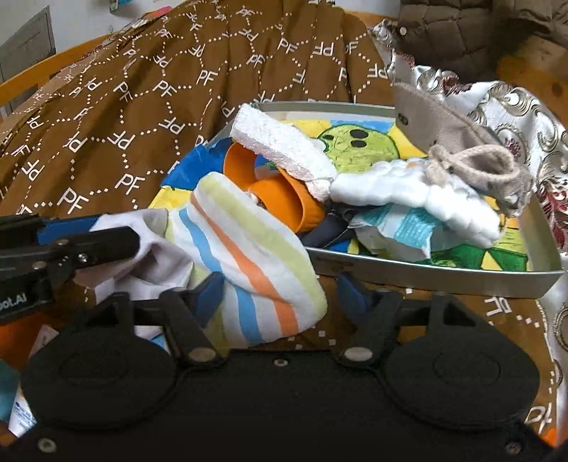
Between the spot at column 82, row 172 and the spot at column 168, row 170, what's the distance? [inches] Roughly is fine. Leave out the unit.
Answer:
4
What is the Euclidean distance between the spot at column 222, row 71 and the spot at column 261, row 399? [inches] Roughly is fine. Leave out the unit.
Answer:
14
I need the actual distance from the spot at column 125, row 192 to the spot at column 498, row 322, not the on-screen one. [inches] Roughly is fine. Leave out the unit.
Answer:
13
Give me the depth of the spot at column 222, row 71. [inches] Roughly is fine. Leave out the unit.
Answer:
11
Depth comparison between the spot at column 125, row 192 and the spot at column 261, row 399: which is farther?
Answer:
spot at column 125, row 192
